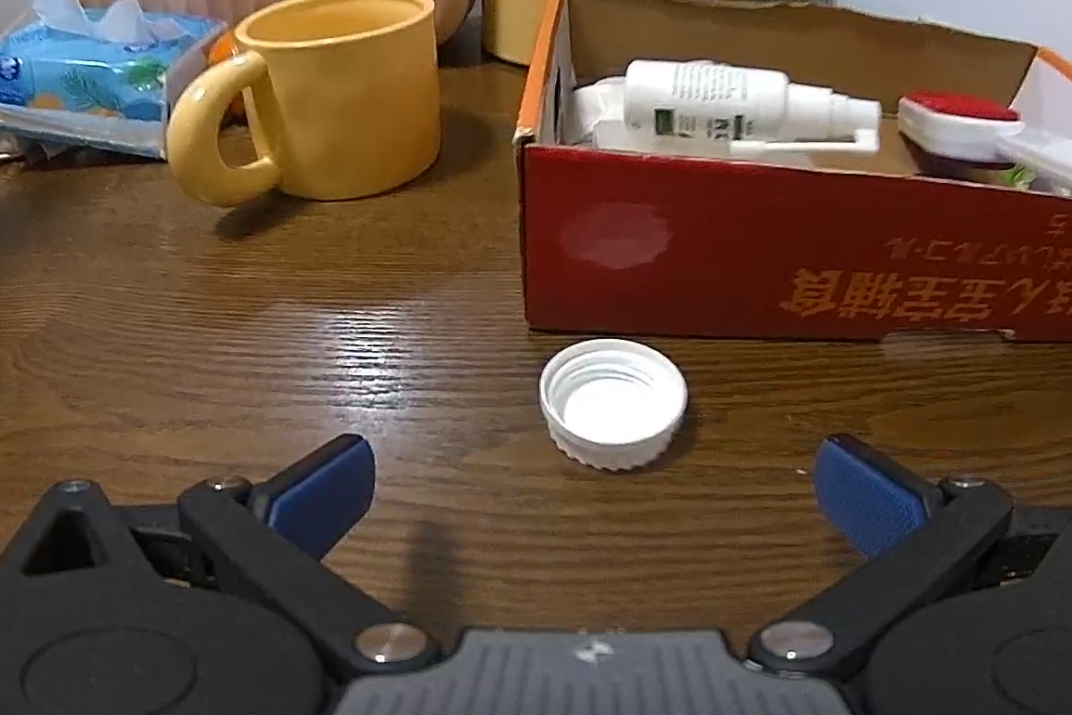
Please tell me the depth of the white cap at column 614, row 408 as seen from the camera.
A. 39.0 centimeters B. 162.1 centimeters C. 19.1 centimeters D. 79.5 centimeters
C
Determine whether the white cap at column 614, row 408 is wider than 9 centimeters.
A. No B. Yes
A
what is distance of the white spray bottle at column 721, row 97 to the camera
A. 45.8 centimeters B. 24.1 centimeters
B
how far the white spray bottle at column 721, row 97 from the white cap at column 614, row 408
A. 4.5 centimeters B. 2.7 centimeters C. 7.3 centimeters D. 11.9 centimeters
D
